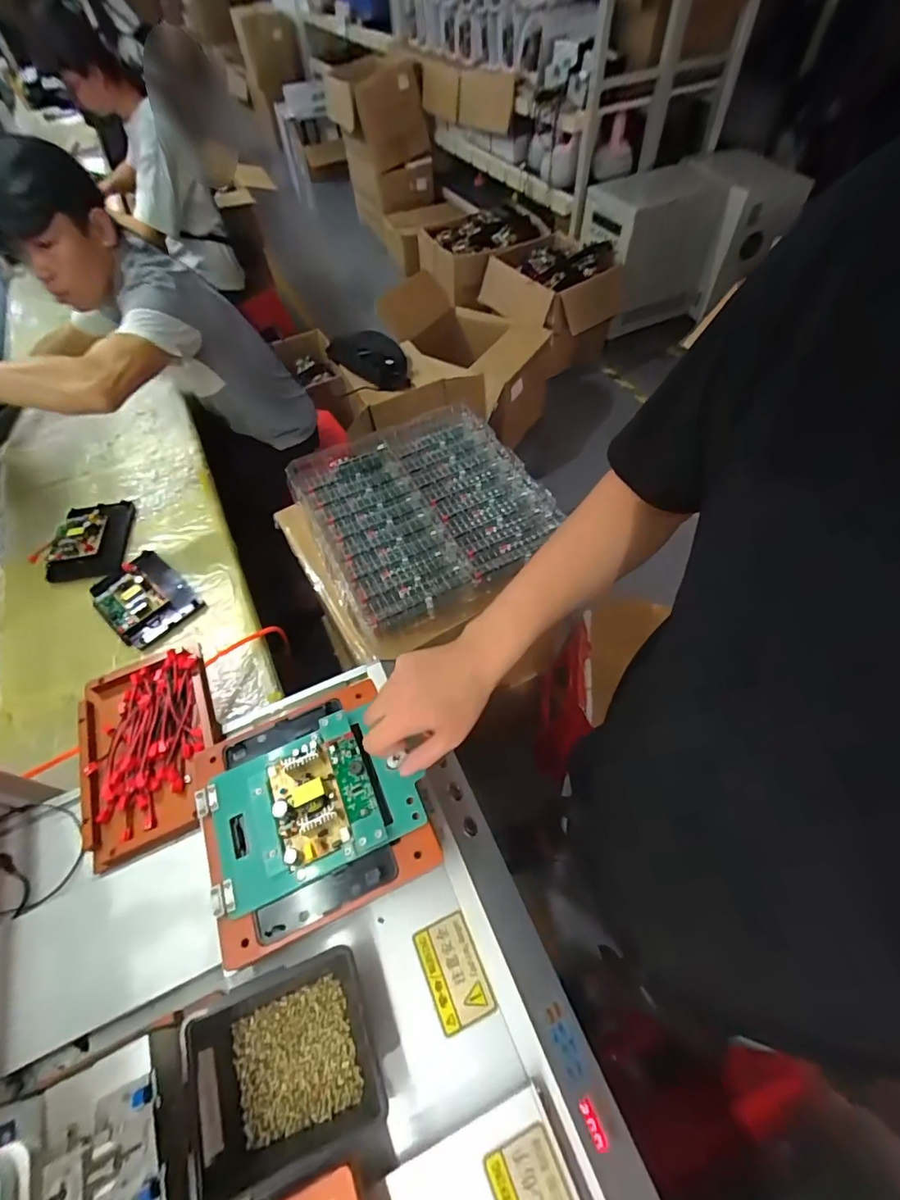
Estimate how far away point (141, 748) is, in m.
0.552
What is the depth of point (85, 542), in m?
0.913
